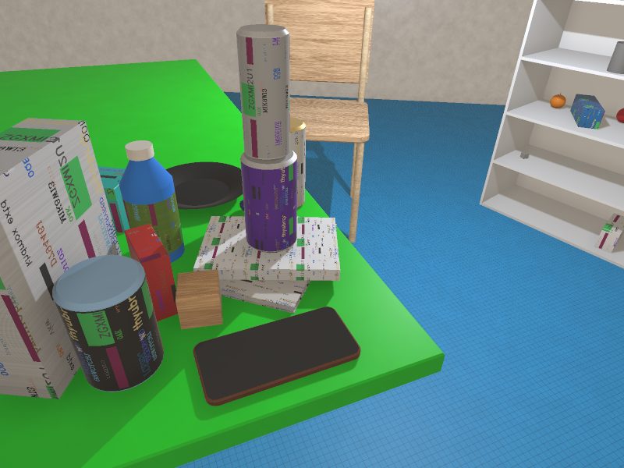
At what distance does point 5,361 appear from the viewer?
37.8 cm

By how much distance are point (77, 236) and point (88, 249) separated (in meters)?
0.023

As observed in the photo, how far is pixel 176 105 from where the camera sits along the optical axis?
43.81 inches

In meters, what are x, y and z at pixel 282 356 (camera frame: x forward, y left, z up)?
(0.441, 0.029, -0.122)

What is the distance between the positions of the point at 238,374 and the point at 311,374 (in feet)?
0.233

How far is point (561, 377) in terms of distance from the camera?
1.260 metres

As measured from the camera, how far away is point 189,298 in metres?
0.456

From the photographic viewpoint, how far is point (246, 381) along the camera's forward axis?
41.4cm

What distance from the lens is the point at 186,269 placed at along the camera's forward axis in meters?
0.565

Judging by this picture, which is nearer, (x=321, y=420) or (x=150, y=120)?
(x=150, y=120)

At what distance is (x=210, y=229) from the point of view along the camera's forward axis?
59.7 cm

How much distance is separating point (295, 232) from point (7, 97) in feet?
3.369

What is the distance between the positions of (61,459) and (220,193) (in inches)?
17.66

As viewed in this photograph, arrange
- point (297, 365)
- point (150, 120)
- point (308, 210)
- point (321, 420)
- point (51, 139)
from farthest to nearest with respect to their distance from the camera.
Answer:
point (321, 420), point (150, 120), point (308, 210), point (297, 365), point (51, 139)

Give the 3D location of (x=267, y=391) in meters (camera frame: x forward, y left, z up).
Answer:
(0.415, 0.042, -0.149)

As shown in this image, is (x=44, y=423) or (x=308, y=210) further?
(x=308, y=210)

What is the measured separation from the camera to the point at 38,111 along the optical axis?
3.450 feet

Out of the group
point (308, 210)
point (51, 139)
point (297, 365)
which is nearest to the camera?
point (51, 139)

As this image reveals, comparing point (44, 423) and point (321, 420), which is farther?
point (321, 420)

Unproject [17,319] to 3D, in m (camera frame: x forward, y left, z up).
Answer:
(0.347, 0.232, -0.067)

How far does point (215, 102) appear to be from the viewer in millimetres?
1141

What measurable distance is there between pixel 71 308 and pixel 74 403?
110mm

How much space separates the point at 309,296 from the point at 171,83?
39.48 inches
